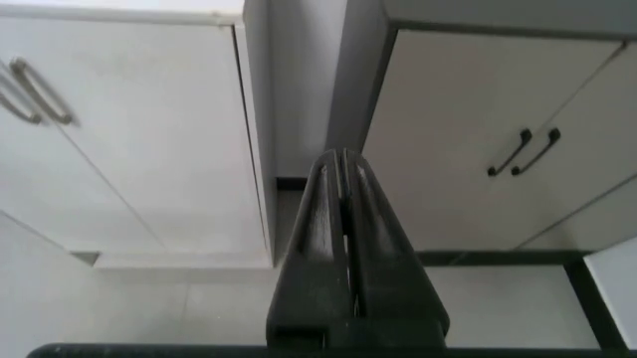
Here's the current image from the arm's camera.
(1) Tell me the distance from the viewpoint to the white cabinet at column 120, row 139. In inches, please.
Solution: 20.7
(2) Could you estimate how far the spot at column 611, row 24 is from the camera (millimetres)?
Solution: 474
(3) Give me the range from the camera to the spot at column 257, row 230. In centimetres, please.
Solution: 85.7
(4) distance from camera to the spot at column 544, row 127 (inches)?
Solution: 22.6
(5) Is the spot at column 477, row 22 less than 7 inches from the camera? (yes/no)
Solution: No.
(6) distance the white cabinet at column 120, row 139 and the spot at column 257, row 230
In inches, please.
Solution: 16.5
